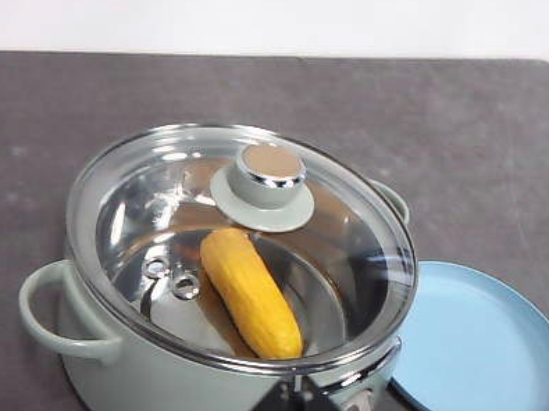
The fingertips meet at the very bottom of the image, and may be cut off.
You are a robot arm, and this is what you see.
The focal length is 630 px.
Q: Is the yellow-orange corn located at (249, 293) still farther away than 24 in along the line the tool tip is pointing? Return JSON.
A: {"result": false}
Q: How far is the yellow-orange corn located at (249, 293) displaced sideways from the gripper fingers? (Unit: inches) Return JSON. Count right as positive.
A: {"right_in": -1.3}
